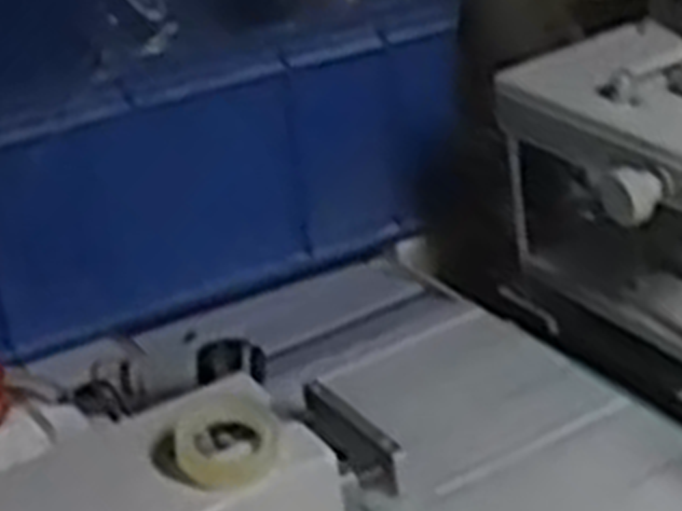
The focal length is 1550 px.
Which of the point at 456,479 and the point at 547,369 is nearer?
the point at 456,479

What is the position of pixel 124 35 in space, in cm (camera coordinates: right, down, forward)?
(-12.3, -12.5, 88.6)

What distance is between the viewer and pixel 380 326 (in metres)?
0.700

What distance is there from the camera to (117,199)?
69.8 cm

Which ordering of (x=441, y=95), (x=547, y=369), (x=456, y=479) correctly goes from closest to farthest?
(x=456, y=479), (x=547, y=369), (x=441, y=95)

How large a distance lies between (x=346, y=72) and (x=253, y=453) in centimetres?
23.8

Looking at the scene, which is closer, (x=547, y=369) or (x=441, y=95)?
(x=547, y=369)

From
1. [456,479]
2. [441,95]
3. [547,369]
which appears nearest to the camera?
[456,479]

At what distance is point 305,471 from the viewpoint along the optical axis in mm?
538

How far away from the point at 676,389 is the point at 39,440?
247 mm

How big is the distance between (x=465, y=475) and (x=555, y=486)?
1.34 inches

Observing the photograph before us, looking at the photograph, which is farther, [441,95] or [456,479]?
[441,95]

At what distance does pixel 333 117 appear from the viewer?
2.387 feet

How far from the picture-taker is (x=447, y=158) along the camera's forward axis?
782 millimetres

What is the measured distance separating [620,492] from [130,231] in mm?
267

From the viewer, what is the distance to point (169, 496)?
1.740ft

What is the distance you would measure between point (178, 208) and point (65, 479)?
0.192 m

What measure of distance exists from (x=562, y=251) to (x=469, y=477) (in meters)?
0.151

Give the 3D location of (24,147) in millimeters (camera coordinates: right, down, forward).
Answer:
(-132, -46, 658)

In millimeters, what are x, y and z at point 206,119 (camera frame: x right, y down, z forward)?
(-60, -61, 694)

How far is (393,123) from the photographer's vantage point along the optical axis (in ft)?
2.444

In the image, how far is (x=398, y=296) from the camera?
723 mm

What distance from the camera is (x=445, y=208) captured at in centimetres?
80.7
